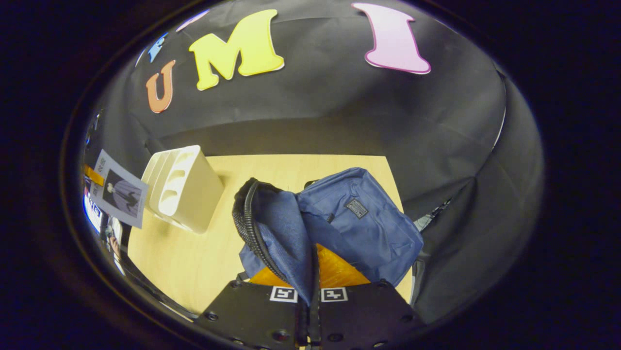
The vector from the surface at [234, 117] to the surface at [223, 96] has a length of 0.10 m.
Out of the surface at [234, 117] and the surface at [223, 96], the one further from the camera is the surface at [234, 117].
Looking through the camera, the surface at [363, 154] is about 0.52 m away.
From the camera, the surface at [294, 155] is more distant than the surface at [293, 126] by 0.13 m.
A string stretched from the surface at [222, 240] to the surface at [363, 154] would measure 0.55 m.
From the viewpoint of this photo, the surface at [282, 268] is 0.09 m away.
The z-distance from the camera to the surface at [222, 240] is 0.39 m.
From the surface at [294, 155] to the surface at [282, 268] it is 0.53 m.
